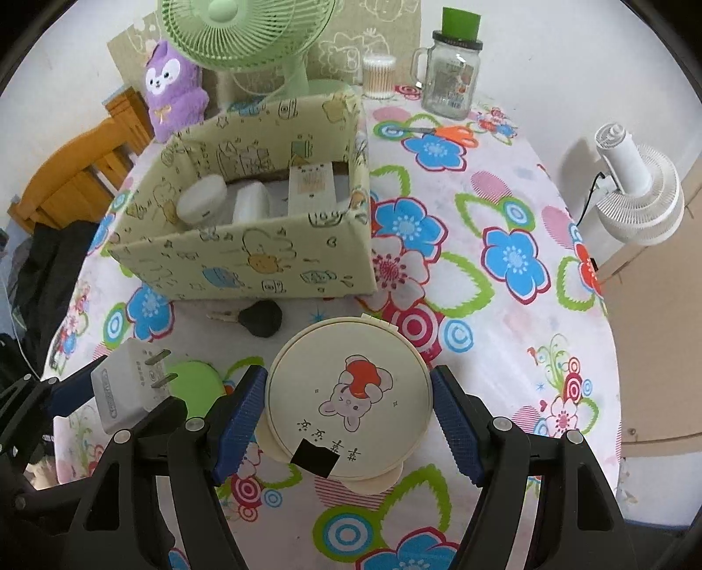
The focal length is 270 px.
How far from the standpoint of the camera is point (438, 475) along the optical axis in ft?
0.521

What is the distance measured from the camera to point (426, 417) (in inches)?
4.10

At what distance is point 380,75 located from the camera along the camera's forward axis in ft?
1.025

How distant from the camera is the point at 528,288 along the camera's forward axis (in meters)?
0.210

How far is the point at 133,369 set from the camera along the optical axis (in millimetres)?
92

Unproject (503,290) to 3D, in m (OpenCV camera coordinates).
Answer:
(0.137, -0.008, 0.211)

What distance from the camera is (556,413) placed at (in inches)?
6.48

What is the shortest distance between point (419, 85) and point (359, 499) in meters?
0.599

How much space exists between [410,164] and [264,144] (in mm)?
161

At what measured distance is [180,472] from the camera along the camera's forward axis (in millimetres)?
50

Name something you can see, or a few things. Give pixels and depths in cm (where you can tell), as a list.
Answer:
- white fan (636, 193)
- round cream compact (349, 397): 10.7 cm
- adapter (125, 386): 8.9 cm

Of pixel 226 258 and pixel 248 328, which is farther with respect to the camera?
pixel 248 328

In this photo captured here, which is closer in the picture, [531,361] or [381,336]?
[381,336]

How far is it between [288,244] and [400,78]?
45.9 centimetres

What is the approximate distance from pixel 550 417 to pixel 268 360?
0.788ft

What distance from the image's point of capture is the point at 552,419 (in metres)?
0.163

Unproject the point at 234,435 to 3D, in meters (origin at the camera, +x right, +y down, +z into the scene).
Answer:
(-0.037, 0.044, 0.074)

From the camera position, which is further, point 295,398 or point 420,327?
point 420,327
